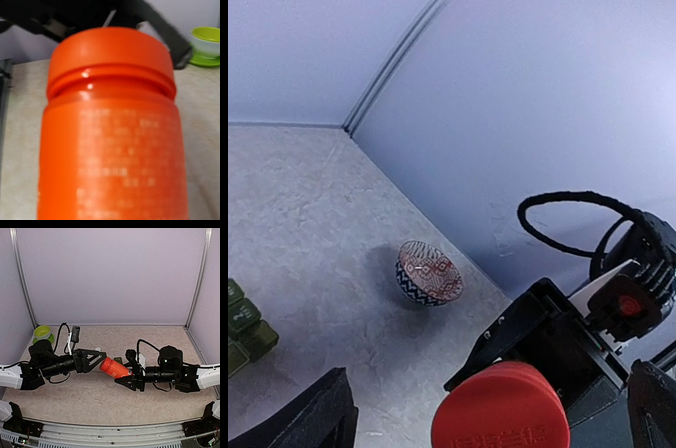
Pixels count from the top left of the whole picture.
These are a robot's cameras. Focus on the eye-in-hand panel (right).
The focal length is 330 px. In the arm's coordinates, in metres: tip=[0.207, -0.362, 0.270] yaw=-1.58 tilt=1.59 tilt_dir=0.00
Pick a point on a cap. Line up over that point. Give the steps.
Cap: at (500, 409)
Going straight down, the gripper lands at: (446, 420)
Error right in the image ≈ 0.014 m
Error up in the image ≈ 0.003 m
Image right, in the arm's axes = (cos(yaw), sin(yaw)) = (cos(-1.58), sin(-1.58)) = (-0.009, -1.000)
Image up, in the arm's axes = (-sin(yaw), cos(yaw)) = (1.000, -0.009)
Move = error right × image right + error up × image up = 0.014 × (-0.009, -1.000) + 0.003 × (1.000, -0.009) = (0.003, -0.014) m
Goal = tip + move = (0.207, -0.362) + (0.003, -0.014) = (0.210, -0.376) m
Length of the move = √(0.003² + (-0.014)²) = 0.014 m
Lined up to begin with (within 0.02 m)? 0.014 < 0.02, so yes
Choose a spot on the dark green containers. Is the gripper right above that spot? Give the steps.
Dark green containers: at (238, 322)
Going straight down, the gripper lands at: (446, 420)
Error right in the image ≈ -0.128 m
Error up in the image ≈ 0.123 m
Image right, in the arm's axes = (cos(yaw), sin(yaw)) = (cos(-1.58), sin(-1.58)) = (-0.009, -1.000)
Image up, in the arm's axes = (-sin(yaw), cos(yaw)) = (1.000, -0.009)
Move = error right × image right + error up × image up = -0.128 × (-0.009, -1.000) + 0.123 × (1.000, -0.009) = (0.124, 0.127) m
Goal = tip + move = (0.207, -0.362) + (0.124, 0.127) = (0.331, -0.235) m
Length of the move = √(0.124² + 0.127²) = 0.177 m
Lined up (within 0.02 m)? 0.177 ≥ 0.02, so no
